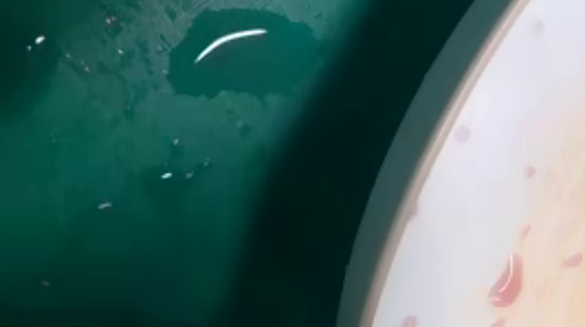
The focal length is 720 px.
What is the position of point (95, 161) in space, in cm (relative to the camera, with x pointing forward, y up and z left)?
(9.1, 0.0, 2.4)

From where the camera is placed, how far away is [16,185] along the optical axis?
0.089 meters

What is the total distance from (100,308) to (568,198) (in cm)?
7.3

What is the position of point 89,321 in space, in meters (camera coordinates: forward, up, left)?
(0.097, -0.021, 0.027)

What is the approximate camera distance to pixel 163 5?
0.087 metres

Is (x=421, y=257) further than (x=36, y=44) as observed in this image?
Yes

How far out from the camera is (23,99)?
86 millimetres

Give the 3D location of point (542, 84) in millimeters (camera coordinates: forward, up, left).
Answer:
(103, 12, -37)

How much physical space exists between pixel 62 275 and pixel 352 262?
0.134 ft

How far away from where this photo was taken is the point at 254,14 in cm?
9.1

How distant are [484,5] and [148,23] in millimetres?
47

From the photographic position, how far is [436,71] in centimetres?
10.1

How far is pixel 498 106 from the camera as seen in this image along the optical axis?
102mm

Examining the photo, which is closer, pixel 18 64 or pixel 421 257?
pixel 18 64

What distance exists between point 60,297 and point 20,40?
3.3 cm

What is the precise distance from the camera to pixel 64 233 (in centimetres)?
9.2

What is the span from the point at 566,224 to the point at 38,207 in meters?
0.079

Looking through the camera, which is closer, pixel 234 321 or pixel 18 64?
pixel 18 64

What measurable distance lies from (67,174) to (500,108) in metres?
0.060

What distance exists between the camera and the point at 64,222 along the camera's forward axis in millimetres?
92

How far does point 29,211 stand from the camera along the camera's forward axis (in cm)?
9.0
